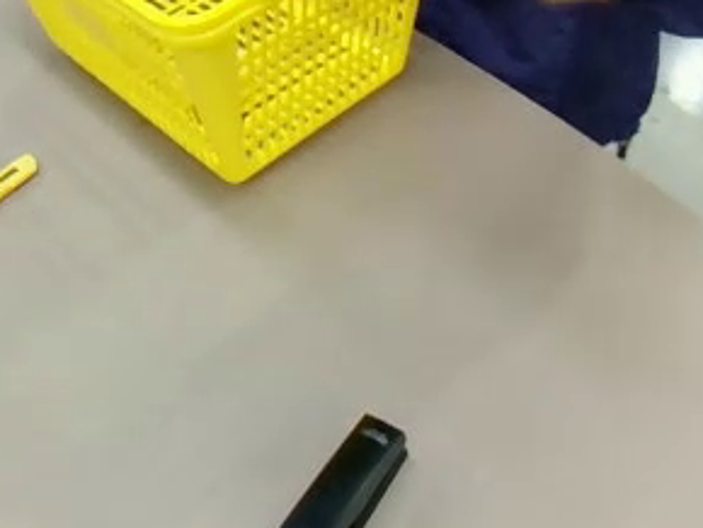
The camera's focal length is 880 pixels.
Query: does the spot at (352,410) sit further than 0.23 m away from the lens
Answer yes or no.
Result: Yes.
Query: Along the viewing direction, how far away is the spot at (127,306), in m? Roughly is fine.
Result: 0.60 m.
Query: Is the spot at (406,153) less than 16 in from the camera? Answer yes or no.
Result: No.
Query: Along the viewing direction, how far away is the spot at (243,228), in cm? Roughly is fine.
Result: 64 cm.
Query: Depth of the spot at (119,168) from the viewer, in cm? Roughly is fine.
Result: 69 cm.
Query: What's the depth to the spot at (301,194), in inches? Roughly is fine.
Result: 26 in.
